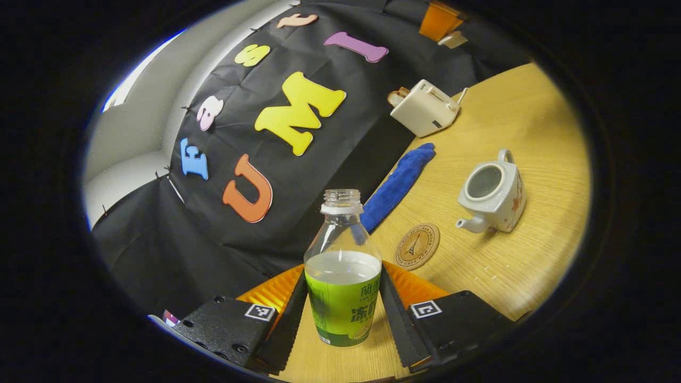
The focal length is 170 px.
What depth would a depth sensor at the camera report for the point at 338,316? 4 inches
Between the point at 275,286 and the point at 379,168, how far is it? 22 inches
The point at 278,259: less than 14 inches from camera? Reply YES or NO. NO
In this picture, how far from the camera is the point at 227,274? 23 inches
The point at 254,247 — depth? 27 inches
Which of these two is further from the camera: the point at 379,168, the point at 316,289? the point at 379,168
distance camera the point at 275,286 4 inches
